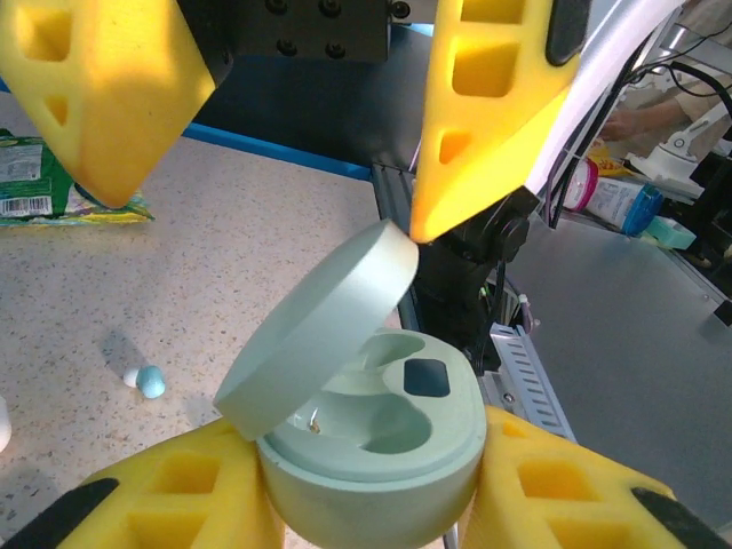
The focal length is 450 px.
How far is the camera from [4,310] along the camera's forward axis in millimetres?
298

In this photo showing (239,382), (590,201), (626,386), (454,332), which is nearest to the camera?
(239,382)

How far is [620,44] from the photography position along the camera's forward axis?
1.088 ft

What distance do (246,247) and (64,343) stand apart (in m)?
0.179

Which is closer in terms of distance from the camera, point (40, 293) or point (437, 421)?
point (437, 421)

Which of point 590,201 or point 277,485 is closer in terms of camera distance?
point 277,485

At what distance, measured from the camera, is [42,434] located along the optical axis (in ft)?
0.803

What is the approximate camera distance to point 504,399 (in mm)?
372

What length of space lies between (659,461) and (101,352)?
44.8 cm

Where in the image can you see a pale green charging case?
(376, 452)

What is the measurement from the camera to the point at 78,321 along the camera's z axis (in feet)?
1.016

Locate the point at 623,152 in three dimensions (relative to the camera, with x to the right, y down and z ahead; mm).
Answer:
(687, -323, 1176)

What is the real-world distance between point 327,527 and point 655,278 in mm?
773

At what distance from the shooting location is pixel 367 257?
62 millimetres

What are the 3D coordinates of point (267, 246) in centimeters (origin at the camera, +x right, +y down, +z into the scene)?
(-9.9, -2.7, 44.6)

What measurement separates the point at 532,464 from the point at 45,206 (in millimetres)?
420

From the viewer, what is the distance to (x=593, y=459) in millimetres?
68

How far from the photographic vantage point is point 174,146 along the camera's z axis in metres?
0.553
